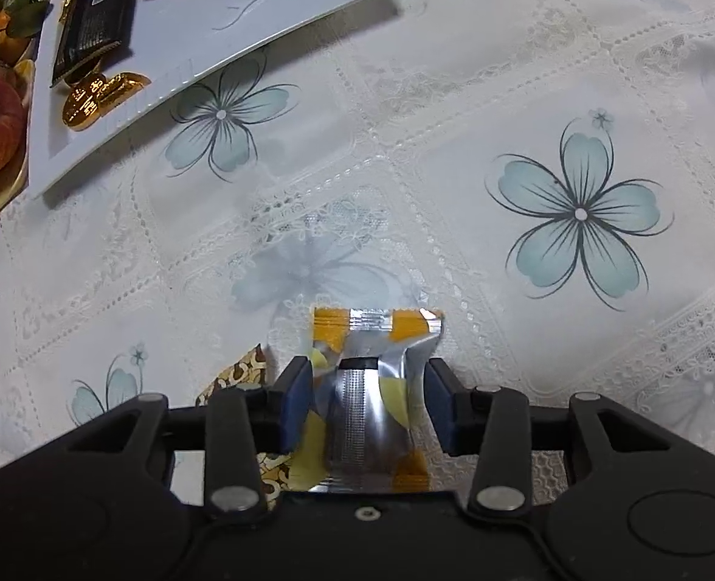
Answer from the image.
depth at pixel (133, 20) ... 25.2 cm
nearest to cam (pixel (28, 116)|pixel (706, 67)) ... pixel (706, 67)
measured depth of pixel (641, 48) ... 17.3 cm
Euclidean distance pixel (154, 110) to pixel (133, 20) ... 9.8 cm
pixel (430, 2) camera distance ... 20.4 cm
